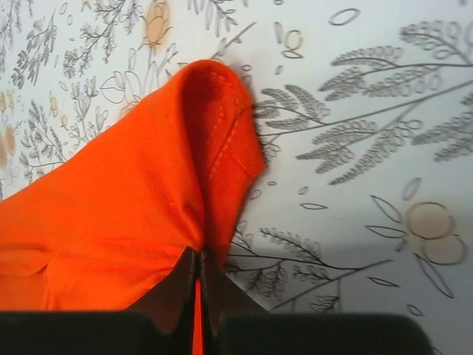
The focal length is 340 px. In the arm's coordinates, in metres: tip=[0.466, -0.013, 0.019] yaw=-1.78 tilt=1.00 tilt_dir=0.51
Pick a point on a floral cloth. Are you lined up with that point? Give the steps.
Floral cloth: pixel (361, 221)
Where the gripper would land if lowered straight down: (207, 250)
Offset right in the picture: about 0.066 m
Offset up in the picture: about 0.023 m
Picture right, in the arm's axes = (cos(yaw), sin(yaw)) = (cos(-1.78), sin(-1.78)) = (-0.208, -0.978)
Picture up, in the arm's axes = (-sin(yaw), cos(yaw)) = (0.978, -0.208)
Move = offset right * picture right + offset up * picture up = 0.066 * (-0.208, -0.978) + 0.023 * (0.978, -0.208) = (0.009, -0.069) m
Goal = tip + move = (0.466, -0.013) + (0.009, -0.069) = (0.475, -0.082) m
Distance to move = sqrt(0.009^2 + (-0.069)^2) = 0.070 m
Lined up (within 0.02 m)? 0.070 >= 0.02, so no
